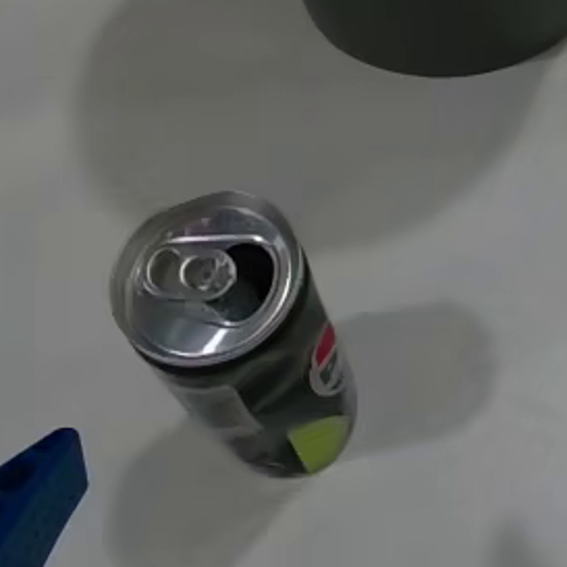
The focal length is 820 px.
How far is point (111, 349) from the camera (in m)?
0.319
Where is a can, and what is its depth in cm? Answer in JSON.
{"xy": [229, 310], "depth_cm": 21.1}
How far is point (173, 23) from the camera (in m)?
0.415
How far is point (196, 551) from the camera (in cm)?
27.5
